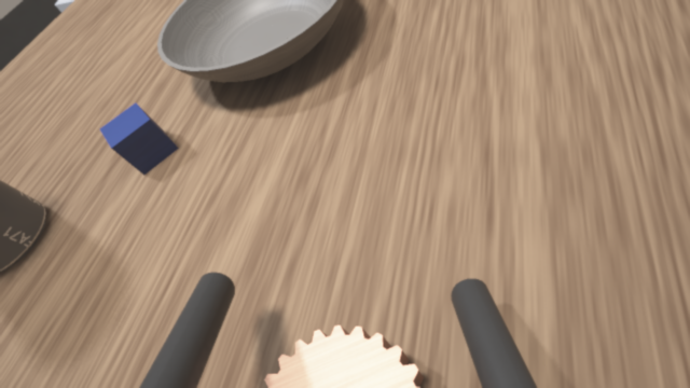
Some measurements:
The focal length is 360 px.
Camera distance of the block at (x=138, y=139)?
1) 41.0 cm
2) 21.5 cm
2
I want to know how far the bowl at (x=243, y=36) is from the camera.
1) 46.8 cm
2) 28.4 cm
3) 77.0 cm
2
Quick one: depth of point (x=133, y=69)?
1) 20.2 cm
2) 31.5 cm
2
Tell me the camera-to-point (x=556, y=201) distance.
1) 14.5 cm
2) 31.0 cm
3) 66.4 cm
1
